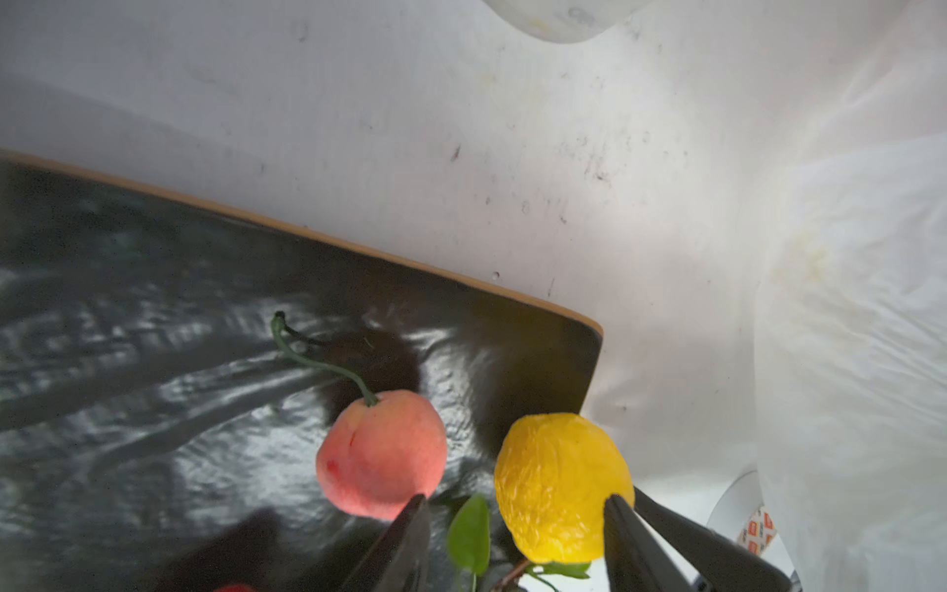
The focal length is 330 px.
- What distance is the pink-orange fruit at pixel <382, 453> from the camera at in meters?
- 0.104 m
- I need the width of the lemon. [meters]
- 0.053 m
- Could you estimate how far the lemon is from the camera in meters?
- 0.121 m
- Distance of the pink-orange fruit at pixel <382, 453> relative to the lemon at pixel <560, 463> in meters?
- 0.062 m
